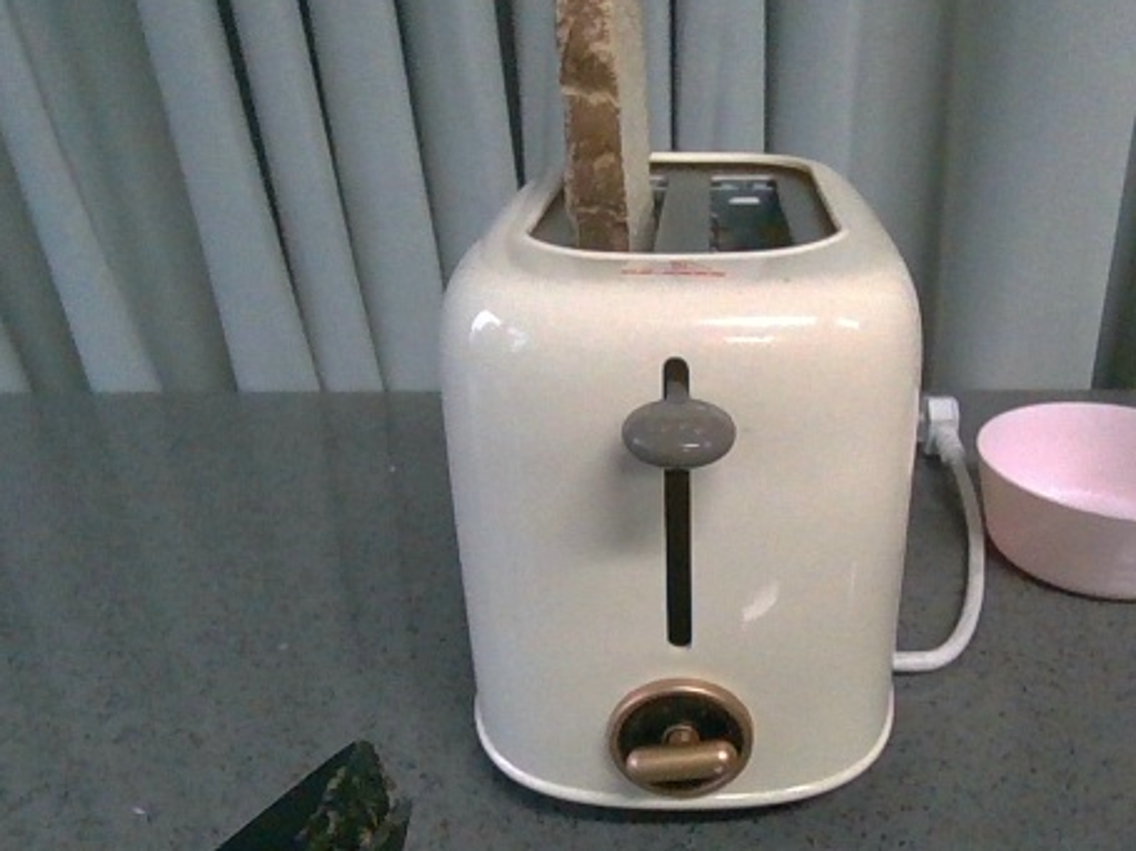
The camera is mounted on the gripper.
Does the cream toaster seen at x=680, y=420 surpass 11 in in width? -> no
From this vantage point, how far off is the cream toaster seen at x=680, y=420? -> It's about 20.8 cm away.
